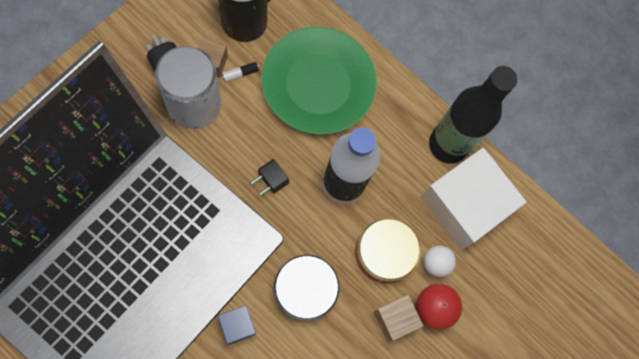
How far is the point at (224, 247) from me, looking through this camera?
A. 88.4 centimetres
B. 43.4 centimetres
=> A
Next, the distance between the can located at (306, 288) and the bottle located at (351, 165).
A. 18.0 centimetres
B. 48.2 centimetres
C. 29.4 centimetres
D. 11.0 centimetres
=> A
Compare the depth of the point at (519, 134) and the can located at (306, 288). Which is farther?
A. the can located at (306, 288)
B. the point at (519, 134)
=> B
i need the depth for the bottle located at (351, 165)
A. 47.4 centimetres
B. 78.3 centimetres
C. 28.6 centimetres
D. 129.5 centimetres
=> B
